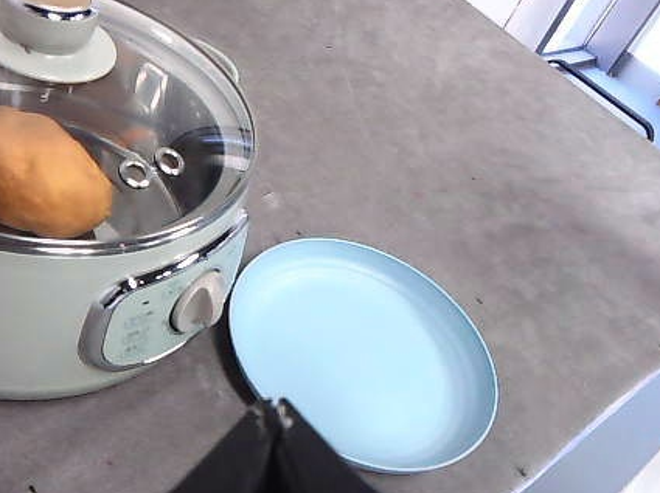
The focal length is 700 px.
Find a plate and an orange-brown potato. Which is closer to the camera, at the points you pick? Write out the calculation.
Plate: pixel (345, 332), depth ≈ 51.3 cm
Orange-brown potato: pixel (24, 169), depth ≈ 38.4 cm
Depths: 38.4 < 51.3
Closer: orange-brown potato
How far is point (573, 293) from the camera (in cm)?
64.9
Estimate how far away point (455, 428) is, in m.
0.476
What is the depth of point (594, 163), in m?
0.844
